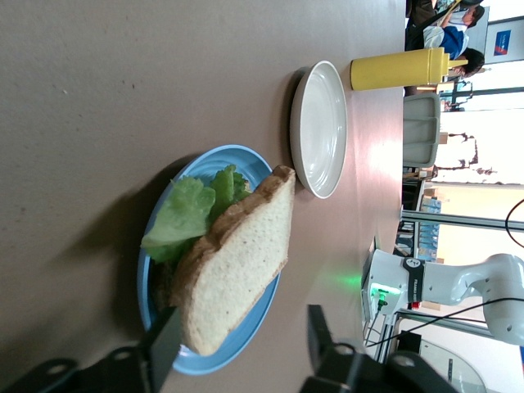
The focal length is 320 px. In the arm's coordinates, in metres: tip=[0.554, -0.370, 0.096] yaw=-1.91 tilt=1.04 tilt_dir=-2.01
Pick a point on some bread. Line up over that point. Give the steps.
Bread: at (224, 274)
Spot straight below the gripper: (137, 285)
Error right in the image ≈ 0.042 m
Error up in the image ≈ 0.001 m
Image right, in the arm's axes = (cos(yaw), sin(yaw)) = (cos(-1.91), sin(-1.91)) = (-0.333, -0.943)
Image up, in the arm's axes = (-sin(yaw), cos(yaw)) = (0.943, -0.333)
Move = error right × image right + error up × image up = 0.042 × (-0.333, -0.943) + 0.001 × (0.943, -0.333) = (-0.013, -0.040) m
Target = tip + move = (0.554, -0.370) + (-0.013, -0.040) = (0.541, -0.410) m
Distance to move = √((-0.013)² + (-0.040)²) = 0.042 m
Already lined up (within 0.02 m)? 0.042 ≥ 0.02, so no
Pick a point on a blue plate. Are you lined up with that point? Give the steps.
Blue plate: at (251, 165)
Spot straight below the gripper: (137, 285)
Error right in the image ≈ 0.146 m
Error up in the image ≈ 0.068 m
Image right, in the arm's axes = (cos(yaw), sin(yaw)) = (cos(-1.91), sin(-1.91)) = (-0.333, -0.943)
Image up, in the arm's axes = (-sin(yaw), cos(yaw)) = (0.943, -0.333)
Move = error right × image right + error up × image up = 0.146 × (-0.333, -0.943) + 0.068 × (0.943, -0.333) = (0.016, -0.160) m
Target = tip + move = (0.554, -0.370) + (0.016, -0.160) = (0.570, -0.530) m
Distance to move = √(0.016² + (-0.160)²) = 0.161 m
Lined up (within 0.02 m)? 0.161 ≥ 0.02, so no
